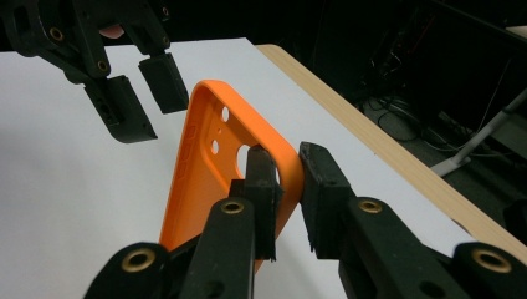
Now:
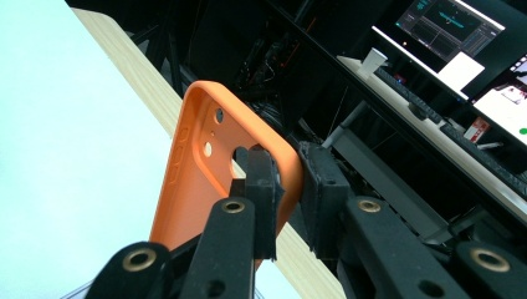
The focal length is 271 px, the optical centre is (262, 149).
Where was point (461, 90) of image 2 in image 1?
out of view
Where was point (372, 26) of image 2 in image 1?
out of view
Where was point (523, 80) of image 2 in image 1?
out of view
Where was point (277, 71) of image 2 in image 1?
[404, 59]
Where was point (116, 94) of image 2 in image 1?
[316, 116]
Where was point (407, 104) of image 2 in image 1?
out of view
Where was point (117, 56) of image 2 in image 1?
[297, 80]
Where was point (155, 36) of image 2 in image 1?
hidden
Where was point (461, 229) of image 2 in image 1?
out of view
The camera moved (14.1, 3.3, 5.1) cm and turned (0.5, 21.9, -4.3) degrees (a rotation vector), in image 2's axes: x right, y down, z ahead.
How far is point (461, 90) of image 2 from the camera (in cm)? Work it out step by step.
Same point in image 1: out of view, so can't triangulate
Estimated depth ≈ 118.7 cm
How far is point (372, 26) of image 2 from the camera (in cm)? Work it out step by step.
Same point in image 1: out of view, so can't triangulate
Estimated depth ≈ 130.1 cm
